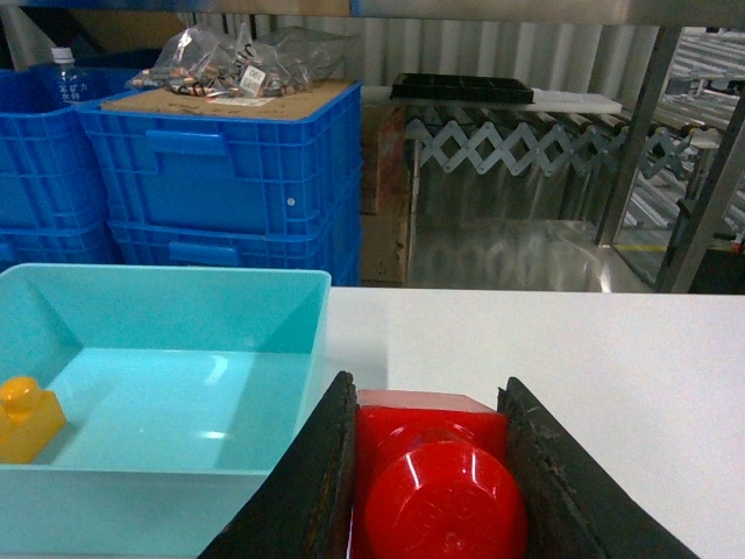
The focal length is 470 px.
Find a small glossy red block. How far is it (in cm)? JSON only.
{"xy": [435, 489], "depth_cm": 7.0}
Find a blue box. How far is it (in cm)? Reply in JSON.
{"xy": [184, 375], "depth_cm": 47.7}
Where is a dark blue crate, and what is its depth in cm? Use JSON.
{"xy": [236, 175], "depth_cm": 62.1}
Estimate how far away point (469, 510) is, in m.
0.07
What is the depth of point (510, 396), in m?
0.10
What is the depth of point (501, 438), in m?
0.09
